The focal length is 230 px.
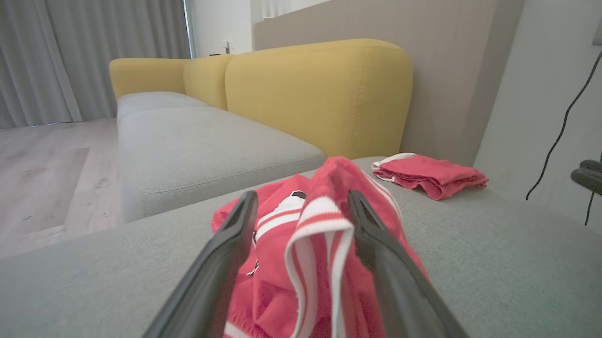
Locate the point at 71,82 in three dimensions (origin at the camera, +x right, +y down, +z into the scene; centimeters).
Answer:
(-258.5, -108.9, 245.1)

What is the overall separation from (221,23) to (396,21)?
71.73 inches

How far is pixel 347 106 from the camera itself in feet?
2.294

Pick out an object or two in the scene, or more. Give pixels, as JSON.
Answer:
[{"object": "garment", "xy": [310, 234]}]

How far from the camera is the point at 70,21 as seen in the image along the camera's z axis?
7.489ft

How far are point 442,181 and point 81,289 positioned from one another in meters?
0.474

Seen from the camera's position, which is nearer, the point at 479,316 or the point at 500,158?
the point at 479,316

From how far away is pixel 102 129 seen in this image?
220.8 centimetres

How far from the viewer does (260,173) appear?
1.942 feet

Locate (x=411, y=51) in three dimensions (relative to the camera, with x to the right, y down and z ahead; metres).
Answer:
(0.394, -0.456, 0.806)

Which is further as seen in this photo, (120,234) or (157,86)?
(157,86)

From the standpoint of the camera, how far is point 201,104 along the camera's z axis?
61.77 inches

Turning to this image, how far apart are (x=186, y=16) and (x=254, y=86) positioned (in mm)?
2636

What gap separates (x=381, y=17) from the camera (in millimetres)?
861

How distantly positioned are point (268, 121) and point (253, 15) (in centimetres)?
103.9

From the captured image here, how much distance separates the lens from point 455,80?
0.717 meters

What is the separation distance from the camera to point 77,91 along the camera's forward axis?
2.505 meters

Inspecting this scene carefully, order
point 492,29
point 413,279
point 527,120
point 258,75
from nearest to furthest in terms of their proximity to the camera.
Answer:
point 413,279 < point 492,29 < point 527,120 < point 258,75
